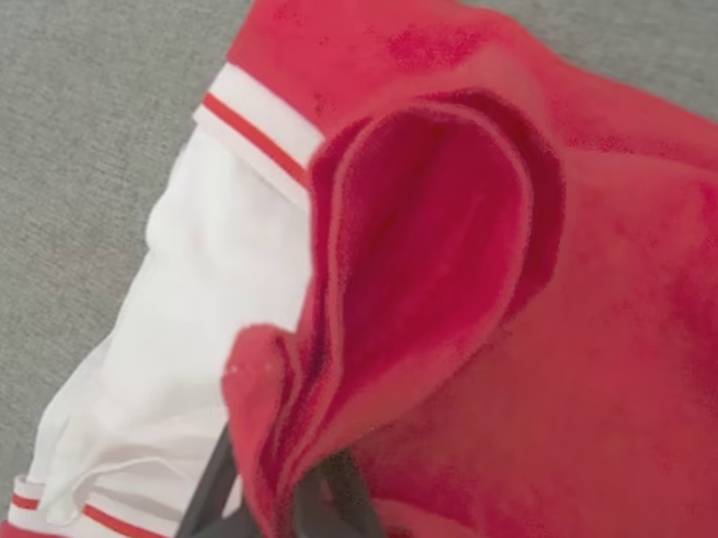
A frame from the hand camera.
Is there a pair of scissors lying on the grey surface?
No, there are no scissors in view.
distance from camera to the garment at 711,360? Report lengths in cm. Roughly is fine. Number only.
14
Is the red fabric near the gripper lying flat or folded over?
It is folded over into a raised loop.
Has the spot at 577,267 got more than 20 centimetres of space between it and the camera?
No
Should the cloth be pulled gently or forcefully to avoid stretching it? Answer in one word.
Gently
